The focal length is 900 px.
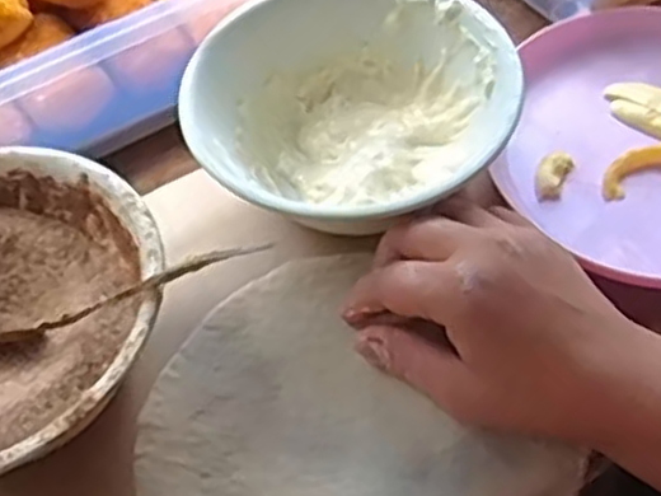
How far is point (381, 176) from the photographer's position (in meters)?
0.455

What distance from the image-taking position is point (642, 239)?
42.9 centimetres

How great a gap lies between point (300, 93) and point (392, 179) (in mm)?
74

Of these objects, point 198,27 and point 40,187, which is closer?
point 40,187

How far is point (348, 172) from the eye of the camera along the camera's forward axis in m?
0.458

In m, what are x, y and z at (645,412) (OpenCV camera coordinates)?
(0.121, 0.063, 0.334)

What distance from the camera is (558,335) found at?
0.339 m

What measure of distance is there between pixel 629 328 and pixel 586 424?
0.048 meters

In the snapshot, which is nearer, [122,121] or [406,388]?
[406,388]

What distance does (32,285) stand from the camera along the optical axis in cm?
42.4

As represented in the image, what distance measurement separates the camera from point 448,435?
0.374m

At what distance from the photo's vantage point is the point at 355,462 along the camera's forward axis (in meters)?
0.375

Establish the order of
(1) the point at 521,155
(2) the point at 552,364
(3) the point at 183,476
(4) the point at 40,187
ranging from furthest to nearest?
(1) the point at 521,155, (4) the point at 40,187, (3) the point at 183,476, (2) the point at 552,364

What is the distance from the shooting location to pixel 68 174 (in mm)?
413

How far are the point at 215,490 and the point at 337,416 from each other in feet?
0.191

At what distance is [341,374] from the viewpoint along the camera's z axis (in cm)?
39.8

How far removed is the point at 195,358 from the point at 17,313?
0.271ft

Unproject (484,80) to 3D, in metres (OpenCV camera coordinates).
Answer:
(0.076, -0.082, 0.434)

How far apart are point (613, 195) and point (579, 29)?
0.358 ft

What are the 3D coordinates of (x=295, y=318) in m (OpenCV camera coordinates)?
(-0.015, 0.033, 0.419)

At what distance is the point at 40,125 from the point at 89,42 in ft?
0.166

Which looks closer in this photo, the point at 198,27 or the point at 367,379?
the point at 367,379

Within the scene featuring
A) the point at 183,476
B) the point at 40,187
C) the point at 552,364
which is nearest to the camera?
the point at 552,364
